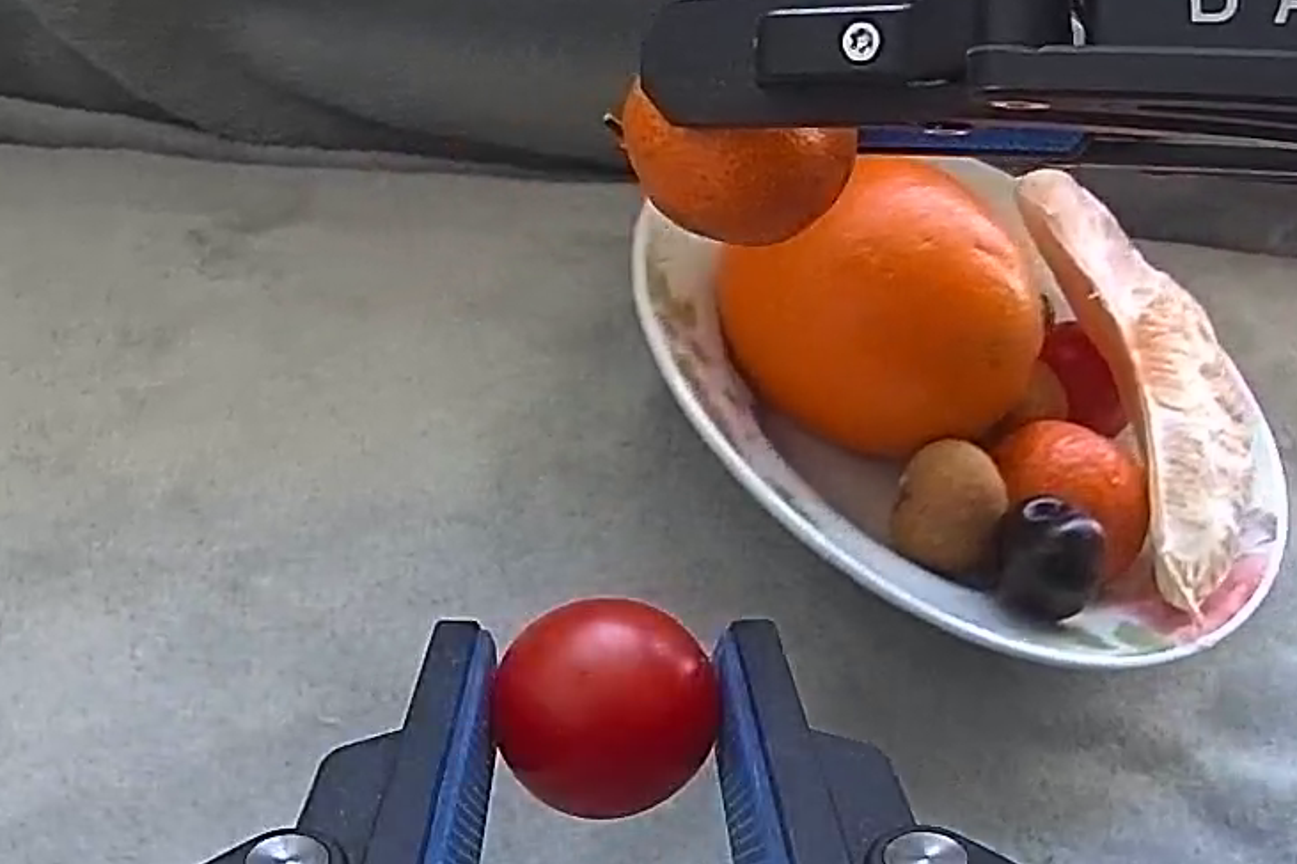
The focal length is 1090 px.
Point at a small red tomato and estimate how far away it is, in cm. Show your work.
Pixel: (609, 703)
Edge pixels: (605, 598), (605, 818)
Size in the image = 818 - 598 = 220 px
Real size: about 2.4 cm
Distance from the camera = focal length * real size / size in the image = 1090 * 2.4 / 220 = 11.9 cm
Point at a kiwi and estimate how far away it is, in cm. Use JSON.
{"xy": [950, 506], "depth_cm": 20.9}
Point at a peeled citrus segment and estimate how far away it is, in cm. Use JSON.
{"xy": [1168, 377], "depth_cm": 22.3}
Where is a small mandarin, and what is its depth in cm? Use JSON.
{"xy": [1079, 478], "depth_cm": 21.3}
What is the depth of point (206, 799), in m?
0.16
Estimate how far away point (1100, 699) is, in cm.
21.7
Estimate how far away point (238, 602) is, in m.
0.19
